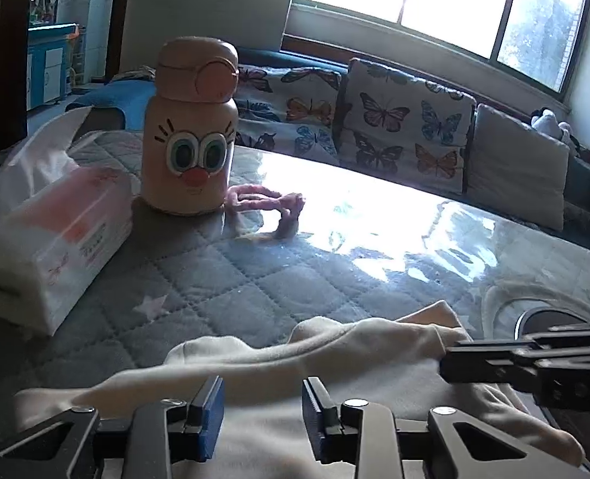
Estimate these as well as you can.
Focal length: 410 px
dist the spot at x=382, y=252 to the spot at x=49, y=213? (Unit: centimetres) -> Looks like 28.6 centimetres.
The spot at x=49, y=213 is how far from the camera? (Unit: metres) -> Maybe 0.204 metres.
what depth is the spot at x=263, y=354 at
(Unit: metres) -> It's about 0.199 metres away.
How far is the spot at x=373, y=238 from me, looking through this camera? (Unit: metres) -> Looks like 0.400 metres.
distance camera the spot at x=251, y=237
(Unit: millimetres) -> 345 millimetres.
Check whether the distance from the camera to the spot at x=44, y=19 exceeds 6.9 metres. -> No.
